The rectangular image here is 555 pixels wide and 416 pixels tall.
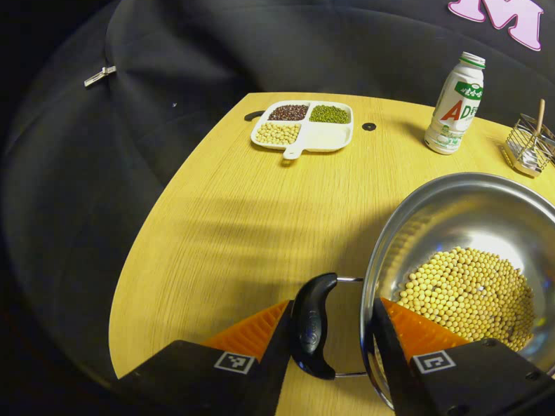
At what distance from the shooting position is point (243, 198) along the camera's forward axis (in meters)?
0.269

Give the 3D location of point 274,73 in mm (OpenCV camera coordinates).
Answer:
(-30, -373, 466)

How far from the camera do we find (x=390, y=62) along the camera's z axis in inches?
15.05

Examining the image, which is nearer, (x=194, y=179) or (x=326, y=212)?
(x=326, y=212)

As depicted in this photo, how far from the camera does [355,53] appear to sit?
0.389 meters

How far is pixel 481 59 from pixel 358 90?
35.3cm

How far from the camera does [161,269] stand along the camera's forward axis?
22.5cm

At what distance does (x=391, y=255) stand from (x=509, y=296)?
6.37 inches

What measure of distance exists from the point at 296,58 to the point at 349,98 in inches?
6.90

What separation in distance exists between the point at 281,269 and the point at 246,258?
38mm

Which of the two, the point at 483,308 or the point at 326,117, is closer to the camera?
the point at 483,308

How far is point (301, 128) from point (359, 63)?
1.002 feet

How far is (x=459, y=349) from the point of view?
0.159ft

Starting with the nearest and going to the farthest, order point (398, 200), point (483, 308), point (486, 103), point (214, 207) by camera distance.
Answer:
point (483, 308)
point (398, 200)
point (214, 207)
point (486, 103)

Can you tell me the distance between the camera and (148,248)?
0.245m

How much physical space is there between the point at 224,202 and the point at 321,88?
0.428 meters

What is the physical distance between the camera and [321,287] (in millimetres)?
126

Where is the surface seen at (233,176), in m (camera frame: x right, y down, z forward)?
(-0.060, -0.047, 0.298)

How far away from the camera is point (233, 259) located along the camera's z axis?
0.220 metres

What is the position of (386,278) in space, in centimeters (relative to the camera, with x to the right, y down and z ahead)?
(8.9, 6.9, 16.4)

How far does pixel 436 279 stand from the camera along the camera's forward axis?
0.538ft

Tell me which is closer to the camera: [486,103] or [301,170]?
[301,170]

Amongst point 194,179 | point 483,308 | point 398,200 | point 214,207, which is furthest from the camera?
point 194,179
